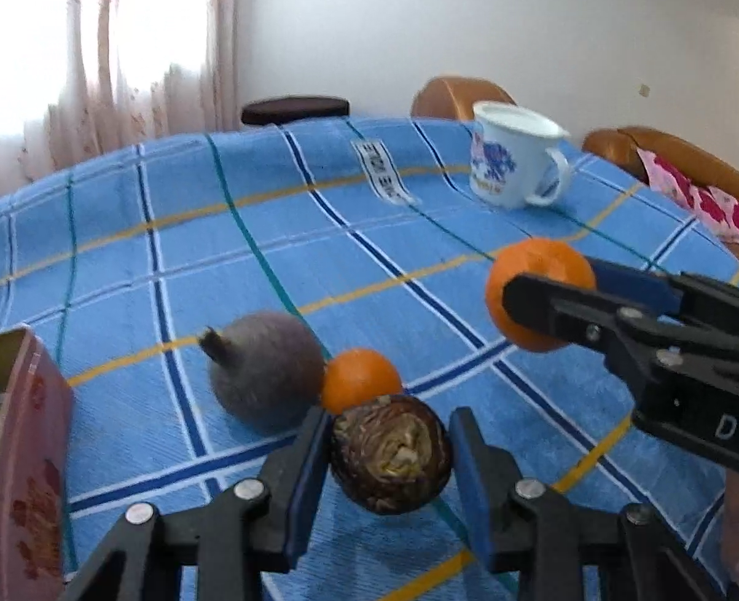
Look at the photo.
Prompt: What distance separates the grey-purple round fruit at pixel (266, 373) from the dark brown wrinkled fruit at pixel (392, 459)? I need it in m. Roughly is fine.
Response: 0.06

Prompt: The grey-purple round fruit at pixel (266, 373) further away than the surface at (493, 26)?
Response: Nope.

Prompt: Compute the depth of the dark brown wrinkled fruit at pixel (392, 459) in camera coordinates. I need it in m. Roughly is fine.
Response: 0.10

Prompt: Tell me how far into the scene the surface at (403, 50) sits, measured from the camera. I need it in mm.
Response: 1971

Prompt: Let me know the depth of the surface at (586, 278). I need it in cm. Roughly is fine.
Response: 13

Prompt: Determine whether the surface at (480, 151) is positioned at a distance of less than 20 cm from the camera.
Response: Nope.

